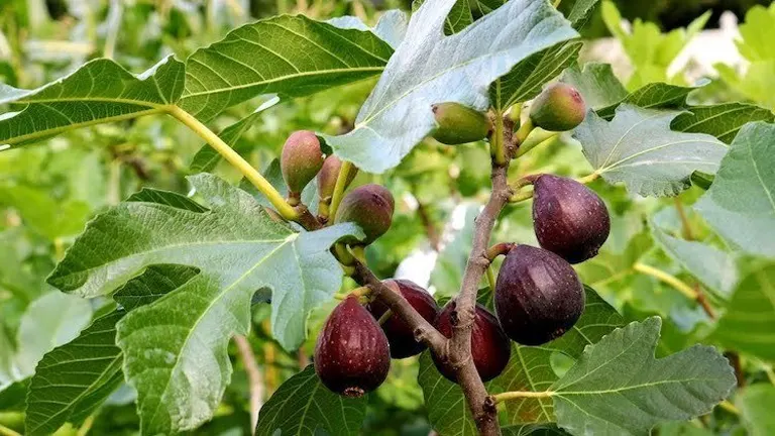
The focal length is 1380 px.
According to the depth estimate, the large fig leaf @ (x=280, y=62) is 79.9 centimetres from the camera.
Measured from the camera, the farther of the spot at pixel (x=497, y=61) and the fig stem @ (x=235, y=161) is the fig stem @ (x=235, y=161).
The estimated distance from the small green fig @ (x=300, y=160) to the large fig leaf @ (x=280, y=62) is 7.3 centimetres.
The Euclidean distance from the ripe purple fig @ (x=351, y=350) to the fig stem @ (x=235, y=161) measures 12.9 centimetres.
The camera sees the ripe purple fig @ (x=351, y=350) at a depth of 69.8 centimetres.
